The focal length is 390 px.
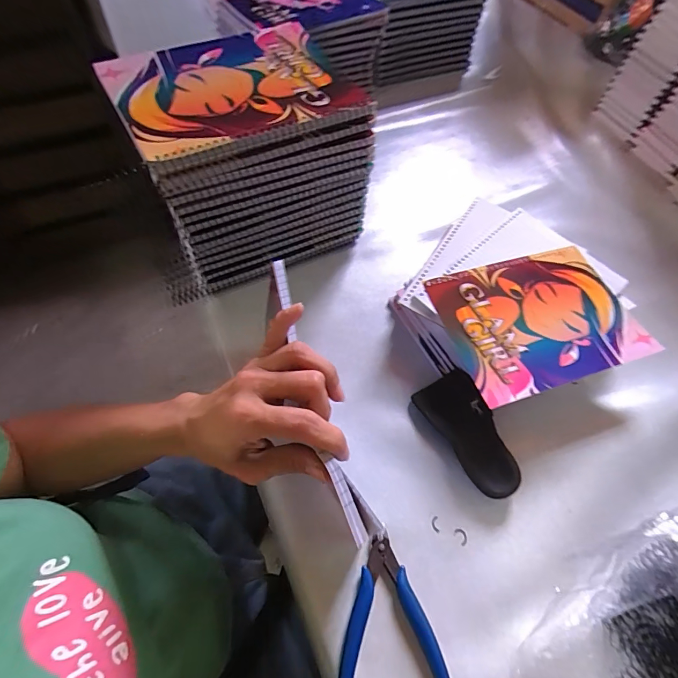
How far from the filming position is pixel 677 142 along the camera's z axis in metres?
0.563

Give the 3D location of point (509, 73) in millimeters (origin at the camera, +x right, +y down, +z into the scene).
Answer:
(305, -474, 693)

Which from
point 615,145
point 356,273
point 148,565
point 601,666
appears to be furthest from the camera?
point 615,145

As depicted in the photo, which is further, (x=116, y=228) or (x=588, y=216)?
(x=116, y=228)

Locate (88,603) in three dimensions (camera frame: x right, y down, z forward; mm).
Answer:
(-152, 161, 236)

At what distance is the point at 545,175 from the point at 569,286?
0.858ft

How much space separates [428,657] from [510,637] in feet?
0.222

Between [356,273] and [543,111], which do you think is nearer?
[356,273]

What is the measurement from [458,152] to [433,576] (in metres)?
0.570

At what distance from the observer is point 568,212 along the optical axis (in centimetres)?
56.1

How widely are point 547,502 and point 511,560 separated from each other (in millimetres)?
62

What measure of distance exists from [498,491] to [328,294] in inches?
10.71

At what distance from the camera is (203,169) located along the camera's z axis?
304mm

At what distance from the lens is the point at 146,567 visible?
352 millimetres

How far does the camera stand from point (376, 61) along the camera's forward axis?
0.605 meters

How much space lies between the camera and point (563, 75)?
2.265 ft

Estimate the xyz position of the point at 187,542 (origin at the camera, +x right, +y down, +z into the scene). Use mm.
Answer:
(-164, 220, 419)

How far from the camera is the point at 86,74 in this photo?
1.088m

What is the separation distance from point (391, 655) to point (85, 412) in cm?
30.7

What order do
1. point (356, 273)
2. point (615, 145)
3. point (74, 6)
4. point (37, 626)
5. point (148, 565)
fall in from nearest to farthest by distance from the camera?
1. point (37, 626)
2. point (148, 565)
3. point (356, 273)
4. point (615, 145)
5. point (74, 6)

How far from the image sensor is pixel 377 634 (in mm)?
302

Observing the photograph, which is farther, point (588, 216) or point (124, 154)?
point (124, 154)

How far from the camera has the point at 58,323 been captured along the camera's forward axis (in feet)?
4.261
